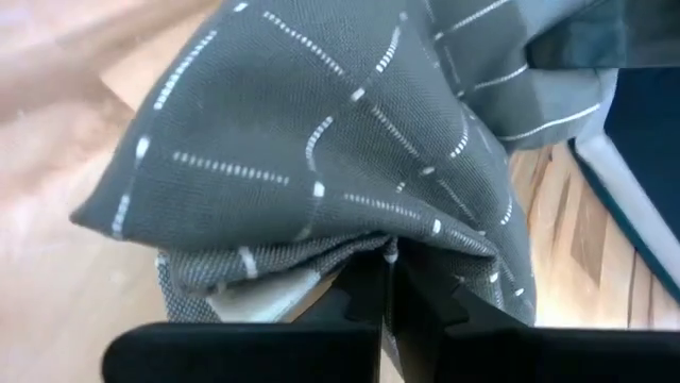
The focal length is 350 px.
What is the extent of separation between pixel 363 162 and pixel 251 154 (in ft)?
0.097

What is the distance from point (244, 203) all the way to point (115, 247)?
74 mm

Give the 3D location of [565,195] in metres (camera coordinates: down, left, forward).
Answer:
(0.000, -0.206, 0.315)

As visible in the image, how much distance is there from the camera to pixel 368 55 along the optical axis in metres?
0.084

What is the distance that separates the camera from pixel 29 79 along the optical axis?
121 mm

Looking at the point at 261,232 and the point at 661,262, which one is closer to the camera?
the point at 261,232

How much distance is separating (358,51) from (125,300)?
4.32 inches

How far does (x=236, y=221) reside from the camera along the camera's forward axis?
7.5cm

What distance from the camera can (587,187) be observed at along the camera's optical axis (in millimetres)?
343

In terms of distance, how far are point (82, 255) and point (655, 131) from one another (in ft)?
1.290

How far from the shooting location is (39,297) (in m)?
0.105

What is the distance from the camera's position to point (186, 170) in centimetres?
7.3

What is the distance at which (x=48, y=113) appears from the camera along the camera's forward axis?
12.1cm

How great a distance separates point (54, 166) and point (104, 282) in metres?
0.044

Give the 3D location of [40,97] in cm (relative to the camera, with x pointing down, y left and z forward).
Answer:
(-3.5, 10.7, 12.1)

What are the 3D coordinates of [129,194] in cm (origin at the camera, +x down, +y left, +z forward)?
(0.0, 4.4, 7.0)

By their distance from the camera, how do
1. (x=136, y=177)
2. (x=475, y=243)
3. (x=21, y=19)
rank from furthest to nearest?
(x=21, y=19) → (x=475, y=243) → (x=136, y=177)

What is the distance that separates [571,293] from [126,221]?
12.52 inches

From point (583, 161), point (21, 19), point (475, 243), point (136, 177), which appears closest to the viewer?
point (136, 177)

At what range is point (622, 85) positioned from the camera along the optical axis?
0.282 meters

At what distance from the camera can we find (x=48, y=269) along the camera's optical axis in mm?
108

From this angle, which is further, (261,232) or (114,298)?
(114,298)
